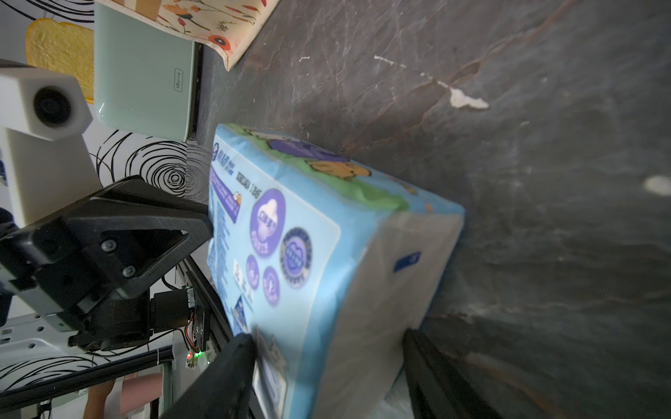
How far off is the white tissue pack from the hand's fingertips, in cm? Just the number. 5.1
